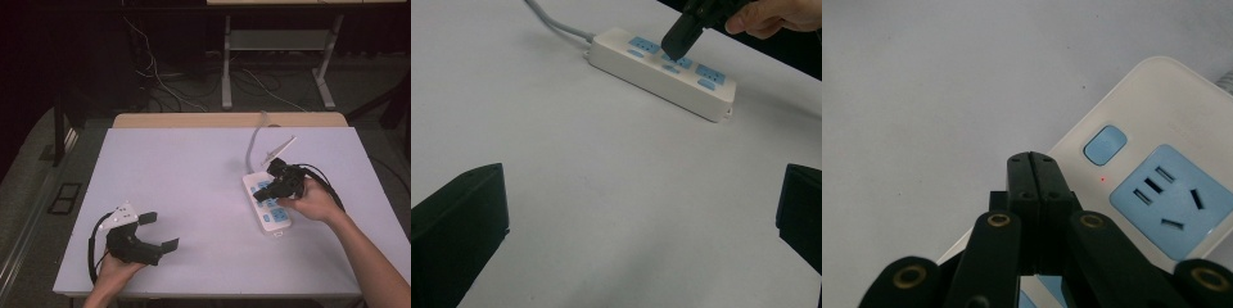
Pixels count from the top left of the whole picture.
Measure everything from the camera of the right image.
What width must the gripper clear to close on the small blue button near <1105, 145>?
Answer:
1.1 centimeters
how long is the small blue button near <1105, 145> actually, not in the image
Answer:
1.8 centimeters
